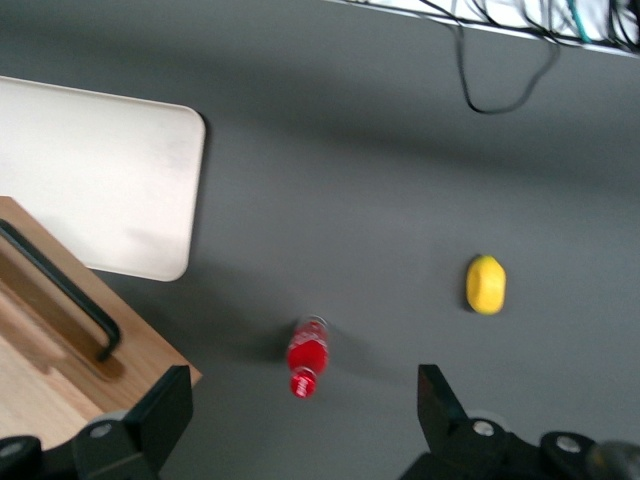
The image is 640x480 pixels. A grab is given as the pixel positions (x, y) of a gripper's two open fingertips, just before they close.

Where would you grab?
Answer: [[455, 292], [509, 292]]

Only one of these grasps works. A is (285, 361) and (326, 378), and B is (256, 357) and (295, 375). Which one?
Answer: A

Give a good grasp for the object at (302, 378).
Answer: [[283, 359], [327, 384]]

